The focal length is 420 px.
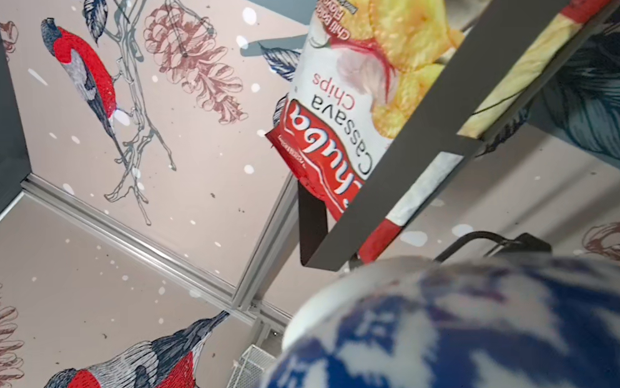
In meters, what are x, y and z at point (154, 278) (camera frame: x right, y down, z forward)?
(-0.327, 0.167, 0.826)

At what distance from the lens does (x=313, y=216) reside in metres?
0.502

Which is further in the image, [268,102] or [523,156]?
[268,102]

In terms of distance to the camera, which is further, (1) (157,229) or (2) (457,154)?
(1) (157,229)

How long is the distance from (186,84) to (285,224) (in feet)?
0.751

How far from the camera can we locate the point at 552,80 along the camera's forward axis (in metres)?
0.448

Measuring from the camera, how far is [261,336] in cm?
81.5

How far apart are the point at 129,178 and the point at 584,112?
64.0 centimetres

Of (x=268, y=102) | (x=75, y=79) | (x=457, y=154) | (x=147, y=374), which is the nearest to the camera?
(x=457, y=154)

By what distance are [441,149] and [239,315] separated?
2.079ft

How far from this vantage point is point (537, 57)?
27.0 cm

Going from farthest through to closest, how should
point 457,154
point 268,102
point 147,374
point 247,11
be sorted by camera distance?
point 147,374, point 268,102, point 247,11, point 457,154

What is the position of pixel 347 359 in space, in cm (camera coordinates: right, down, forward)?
(0.5, 2.3, 6.2)

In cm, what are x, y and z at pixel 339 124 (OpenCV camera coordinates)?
(2.2, -5.5, 39.3)

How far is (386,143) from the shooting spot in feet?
1.130

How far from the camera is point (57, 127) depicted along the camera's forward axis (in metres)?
0.704

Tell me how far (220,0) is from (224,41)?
45mm

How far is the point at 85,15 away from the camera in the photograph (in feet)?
1.784

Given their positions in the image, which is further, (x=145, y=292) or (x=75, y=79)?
(x=145, y=292)

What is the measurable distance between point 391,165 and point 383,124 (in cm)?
3.3

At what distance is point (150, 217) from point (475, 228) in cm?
55.7

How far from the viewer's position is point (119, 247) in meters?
0.832

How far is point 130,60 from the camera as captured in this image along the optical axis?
0.571m
